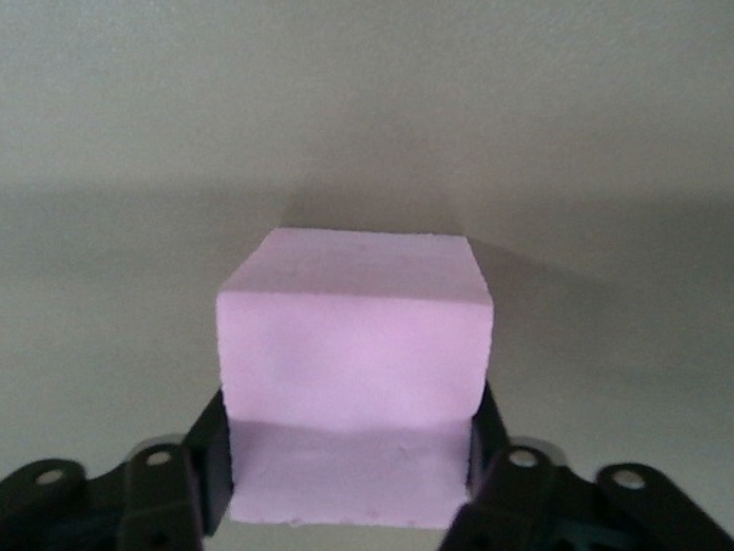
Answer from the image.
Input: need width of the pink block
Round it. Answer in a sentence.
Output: The pink block is roughly 6 cm across.
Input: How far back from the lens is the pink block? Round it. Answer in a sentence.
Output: The camera sees the pink block at a depth of 13 cm.
